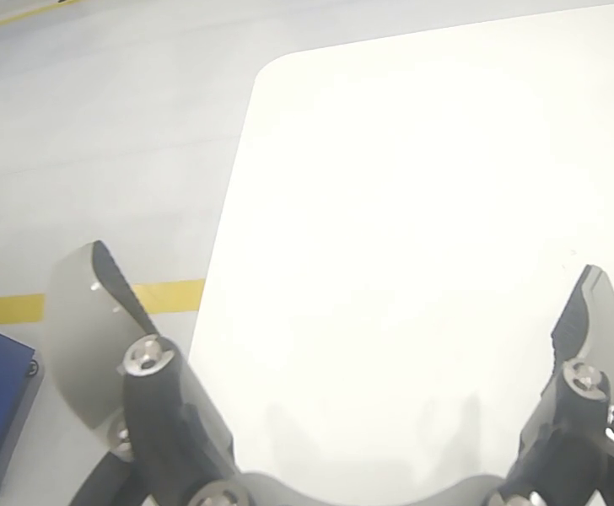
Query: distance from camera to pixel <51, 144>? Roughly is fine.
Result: 1987 millimeters
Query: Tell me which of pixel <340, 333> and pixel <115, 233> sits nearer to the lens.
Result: pixel <340, 333>
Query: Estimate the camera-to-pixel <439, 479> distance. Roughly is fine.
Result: 233 millimeters
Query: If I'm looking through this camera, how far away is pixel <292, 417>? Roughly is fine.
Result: 282 millimeters
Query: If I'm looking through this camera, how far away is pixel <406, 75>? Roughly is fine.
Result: 458 millimeters
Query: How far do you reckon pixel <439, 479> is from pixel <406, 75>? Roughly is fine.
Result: 414 millimeters
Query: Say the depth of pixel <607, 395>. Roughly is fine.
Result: 71 millimeters
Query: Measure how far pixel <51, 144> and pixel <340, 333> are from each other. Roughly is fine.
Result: 2131 millimeters
